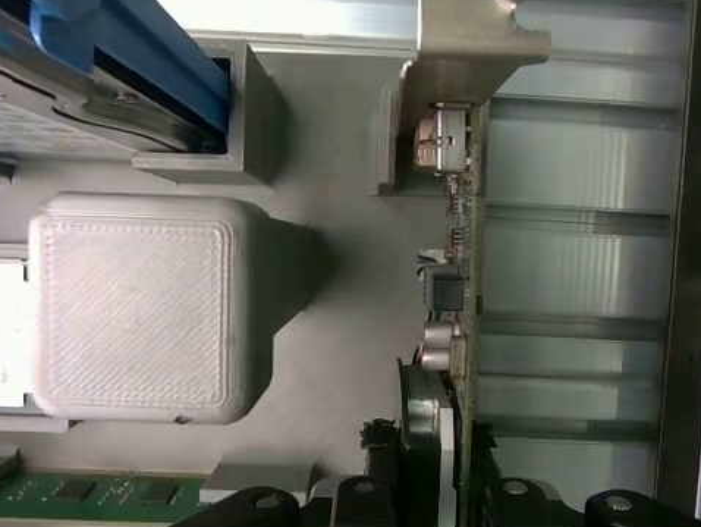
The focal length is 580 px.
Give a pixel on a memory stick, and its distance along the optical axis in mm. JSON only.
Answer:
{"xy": [66, 495], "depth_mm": 201}

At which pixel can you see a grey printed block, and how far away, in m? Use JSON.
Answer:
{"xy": [140, 303], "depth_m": 0.071}

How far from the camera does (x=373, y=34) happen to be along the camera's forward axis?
21.2 cm

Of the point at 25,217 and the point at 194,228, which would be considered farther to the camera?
the point at 25,217

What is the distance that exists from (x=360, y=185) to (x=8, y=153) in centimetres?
11.9

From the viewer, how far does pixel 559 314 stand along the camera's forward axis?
8.33 inches

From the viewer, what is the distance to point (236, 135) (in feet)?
0.563

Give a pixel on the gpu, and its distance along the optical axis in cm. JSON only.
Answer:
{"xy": [459, 341], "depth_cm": 13.5}

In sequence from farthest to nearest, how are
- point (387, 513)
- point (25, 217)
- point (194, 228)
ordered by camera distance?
point (25, 217), point (387, 513), point (194, 228)

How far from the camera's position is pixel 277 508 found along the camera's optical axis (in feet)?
0.323

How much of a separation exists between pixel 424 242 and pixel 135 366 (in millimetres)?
151

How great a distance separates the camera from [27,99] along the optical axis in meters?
0.110

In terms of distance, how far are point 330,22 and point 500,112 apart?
70mm

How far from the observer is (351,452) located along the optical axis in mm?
215

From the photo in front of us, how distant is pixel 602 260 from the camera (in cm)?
20.9

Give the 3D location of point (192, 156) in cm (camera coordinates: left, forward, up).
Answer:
(4.6, 17.2, 3.1)

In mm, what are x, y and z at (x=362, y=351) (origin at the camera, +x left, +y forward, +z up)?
(-5, 213, -32)

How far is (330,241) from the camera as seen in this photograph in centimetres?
21.2

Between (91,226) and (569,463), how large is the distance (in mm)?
200
